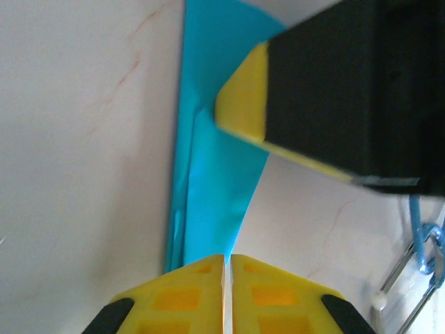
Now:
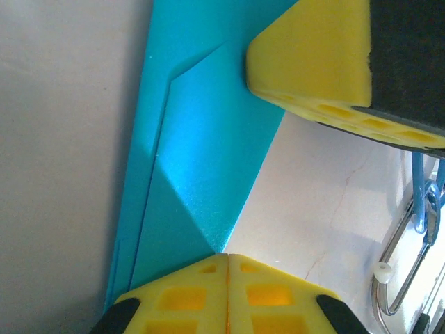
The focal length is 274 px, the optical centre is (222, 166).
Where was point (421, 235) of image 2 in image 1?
[427, 276]
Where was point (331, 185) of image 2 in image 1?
[322, 215]
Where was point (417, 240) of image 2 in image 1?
[422, 280]
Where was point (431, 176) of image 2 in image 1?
[437, 220]
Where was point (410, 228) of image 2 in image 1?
[413, 267]
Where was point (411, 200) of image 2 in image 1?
[412, 241]
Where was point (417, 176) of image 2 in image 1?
[414, 218]
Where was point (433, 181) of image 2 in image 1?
[437, 225]
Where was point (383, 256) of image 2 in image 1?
[382, 288]
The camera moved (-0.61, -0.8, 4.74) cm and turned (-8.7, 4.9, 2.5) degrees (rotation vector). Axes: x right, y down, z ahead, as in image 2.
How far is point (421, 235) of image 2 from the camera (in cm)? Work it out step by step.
In image 1: (427, 276)
Lens distortion: small
With the camera's turn undone = (427, 276) rotated by (8.7, -4.9, -2.5) degrees = (388, 218)
Parallax in x = 388 - 421 = -33 px
Pixels from centre = 388 - 222 = 166 px
Depth = (focal length × move right - pixels from centre × move ahead) / parallax = (274 × (-0.61) - 166 × 4.74) / (-33) = (-167.14 - 786.84) / (-33) = -953.98 / (-33) = 28.9 cm
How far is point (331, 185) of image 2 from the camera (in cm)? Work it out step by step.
In image 1: (322, 215)
Lens distortion: small
With the camera's turn undone = (322, 215) rotated by (8.7, -4.9, -2.5) degrees = (296, 168)
Parallax in x = 296 - 331 = -35 px
Pixels from centre = 296 - 222 = 74 px
Depth = (focal length × move right - pixels from centre × move ahead) / parallax = (274 × (-0.61) - 74 × 4.74) / (-35) = (-167.14 - 350.76) / (-35) = -517.9 / (-35) = 14.8 cm
